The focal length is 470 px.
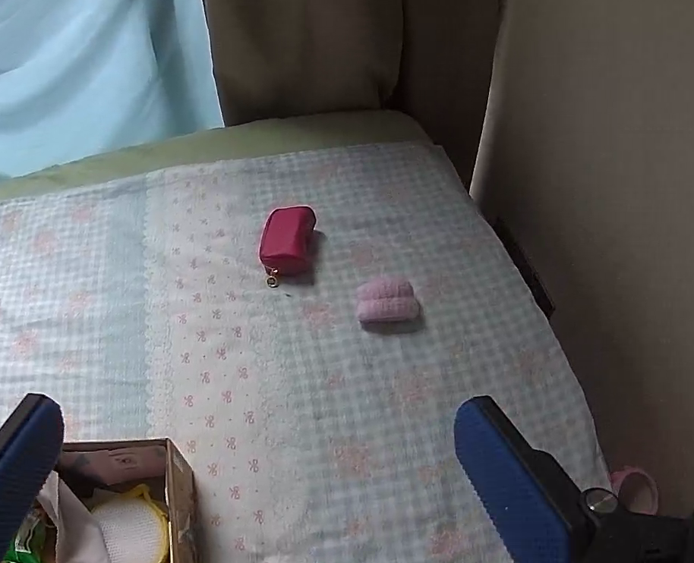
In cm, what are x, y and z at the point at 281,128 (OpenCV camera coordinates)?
(-12.5, -30.6, 89.1)

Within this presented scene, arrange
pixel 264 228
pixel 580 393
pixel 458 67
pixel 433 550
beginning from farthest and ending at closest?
1. pixel 458 67
2. pixel 264 228
3. pixel 580 393
4. pixel 433 550

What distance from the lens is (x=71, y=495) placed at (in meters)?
0.401

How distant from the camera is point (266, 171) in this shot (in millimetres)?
797

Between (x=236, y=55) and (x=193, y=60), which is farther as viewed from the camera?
(x=193, y=60)

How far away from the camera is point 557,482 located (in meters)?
0.082

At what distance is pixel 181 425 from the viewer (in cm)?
52.3

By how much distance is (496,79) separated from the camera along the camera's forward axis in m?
0.868

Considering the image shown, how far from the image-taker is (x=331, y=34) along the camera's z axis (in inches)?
30.79

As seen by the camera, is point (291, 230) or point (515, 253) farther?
point (515, 253)

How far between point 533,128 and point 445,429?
0.582 metres

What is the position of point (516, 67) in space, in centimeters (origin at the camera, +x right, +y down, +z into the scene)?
(34.4, -39.9, 78.9)

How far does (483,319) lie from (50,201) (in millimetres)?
787

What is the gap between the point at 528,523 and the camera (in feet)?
0.267

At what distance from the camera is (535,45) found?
70.9 cm

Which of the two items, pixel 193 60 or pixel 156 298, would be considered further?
pixel 193 60

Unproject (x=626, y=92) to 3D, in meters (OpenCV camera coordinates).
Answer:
(0.418, -0.260, 0.544)

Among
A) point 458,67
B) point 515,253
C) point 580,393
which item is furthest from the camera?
point 515,253

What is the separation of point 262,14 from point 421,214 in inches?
18.13

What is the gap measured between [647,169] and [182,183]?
760 mm

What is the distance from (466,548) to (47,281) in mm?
714

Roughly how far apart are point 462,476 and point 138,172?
749 mm

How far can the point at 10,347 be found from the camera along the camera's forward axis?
0.561 metres
